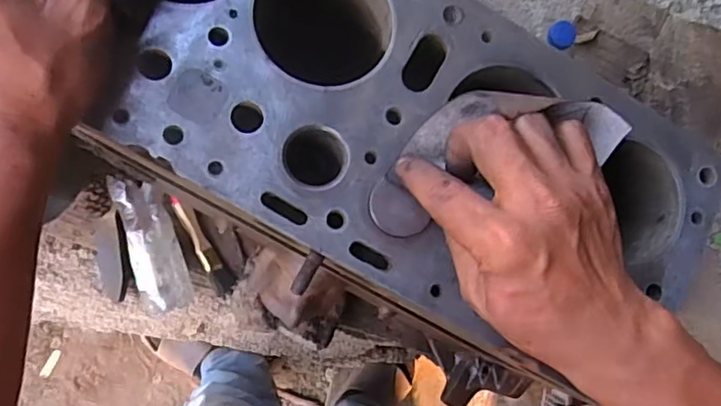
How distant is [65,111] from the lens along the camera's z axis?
29.8cm

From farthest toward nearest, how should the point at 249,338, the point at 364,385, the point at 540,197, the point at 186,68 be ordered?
the point at 364,385 > the point at 249,338 > the point at 186,68 > the point at 540,197

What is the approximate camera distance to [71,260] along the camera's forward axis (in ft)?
2.801

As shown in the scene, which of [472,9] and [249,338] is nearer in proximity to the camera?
[472,9]

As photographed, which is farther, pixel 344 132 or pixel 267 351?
pixel 267 351

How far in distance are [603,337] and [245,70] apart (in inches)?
9.32

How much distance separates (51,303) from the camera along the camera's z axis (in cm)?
88.0

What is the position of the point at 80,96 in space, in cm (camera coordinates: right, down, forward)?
(-13.6, -5.2, 30.4)

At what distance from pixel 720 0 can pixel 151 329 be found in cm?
100.7

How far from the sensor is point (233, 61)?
0.335 m

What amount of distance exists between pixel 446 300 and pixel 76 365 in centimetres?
114.0

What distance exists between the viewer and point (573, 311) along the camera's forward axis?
0.268 metres

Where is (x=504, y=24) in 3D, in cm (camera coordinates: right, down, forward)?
(8.8, -10.8, 35.3)

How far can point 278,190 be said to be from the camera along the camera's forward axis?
329 mm

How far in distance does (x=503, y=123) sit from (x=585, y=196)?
0.054 metres

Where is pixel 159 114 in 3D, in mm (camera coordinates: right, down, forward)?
(-107, -46, 327)

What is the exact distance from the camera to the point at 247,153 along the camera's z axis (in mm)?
329

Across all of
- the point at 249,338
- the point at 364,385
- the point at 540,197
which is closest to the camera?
the point at 540,197

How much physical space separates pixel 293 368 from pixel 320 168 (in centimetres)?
103.6

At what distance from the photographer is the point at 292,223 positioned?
0.327m

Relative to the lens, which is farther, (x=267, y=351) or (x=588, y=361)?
(x=267, y=351)

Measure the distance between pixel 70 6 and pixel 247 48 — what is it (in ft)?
0.282

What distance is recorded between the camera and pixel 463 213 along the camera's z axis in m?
0.277
